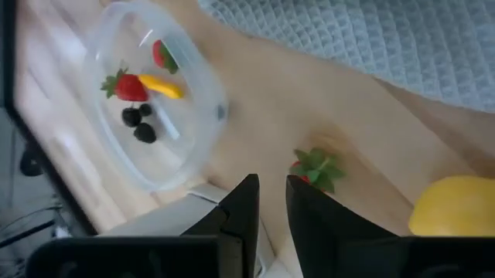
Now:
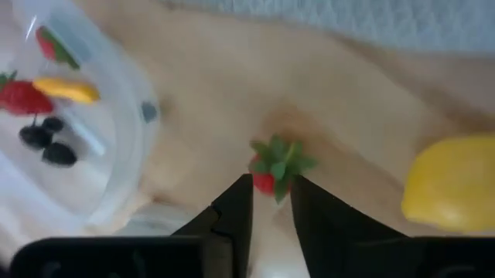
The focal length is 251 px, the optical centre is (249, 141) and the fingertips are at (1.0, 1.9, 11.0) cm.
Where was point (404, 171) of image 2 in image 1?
[416, 194]
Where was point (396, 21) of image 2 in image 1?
[424, 78]
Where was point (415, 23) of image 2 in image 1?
[439, 83]
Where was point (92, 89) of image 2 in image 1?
[180, 89]
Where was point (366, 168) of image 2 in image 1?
[385, 187]
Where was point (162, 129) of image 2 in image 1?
[226, 127]
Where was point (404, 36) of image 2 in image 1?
[430, 91]
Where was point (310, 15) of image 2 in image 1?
[357, 62]
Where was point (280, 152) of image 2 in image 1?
[317, 162]
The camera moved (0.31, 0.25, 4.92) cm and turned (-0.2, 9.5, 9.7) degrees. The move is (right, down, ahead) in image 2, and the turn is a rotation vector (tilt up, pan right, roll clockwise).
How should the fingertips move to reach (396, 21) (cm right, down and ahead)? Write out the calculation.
Match in image 1: (424, 78)
Lens distortion: small
Without the rotation = (424, 78) rotated by (0.2, -9.5, -9.7) degrees = (357, 60)
Shift in x = 357 - 396 = -39 px
Pixels from centre = 357 - 249 = 108 px
Depth = (focal length * move right - pixels from centre * move ahead) / shift = (251 * 0.31 - 108 * 4.92) / (-39) = (77.81 - 531.36) / (-39) = -453.55 / (-39) = 11.6 cm
Right of the camera = (x - centre x) * depth / focal length = (396 - 249) * 11.6 / 251 = 6.8 cm
Down from the camera = (y - centre y) * depth / focal length = (21 - 141) * 11.6 / 251 = -5.5 cm
Offset = (right, down, depth) - fingertips = (6.8, -5.5, 11.6) - (1.0, 1.9, 11.0) = (5.8, -7.4, 0.6) cm
Between the fingers? no
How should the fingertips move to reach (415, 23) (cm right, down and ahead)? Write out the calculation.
Match in image 1: (439, 83)
Lens distortion: small
Without the rotation = (439, 83) rotated by (0.2, -9.5, -9.7) degrees = (370, 63)
Shift in x = 370 - 415 = -45 px
Pixels from centre = 370 - 249 = 121 px
Depth = (focal length * move right - pixels from centre * move ahead) / shift = (251 * 0.31 - 121 * 4.92) / (-45) = (77.81 - 595.32) / (-45) = -517.51 / (-45) = 11.5 cm
Right of the camera = (x - centre x) * depth / focal length = (415 - 249) * 11.5 / 251 = 7.6 cm
Down from the camera = (y - centre y) * depth / focal length = (23 - 141) * 11.5 / 251 = -5.4 cm
Offset = (right, down, depth) - fingertips = (7.6, -5.4, 11.5) - (1.0, 1.9, 11.0) = (6.6, -7.3, 0.5) cm
Between the fingers? no
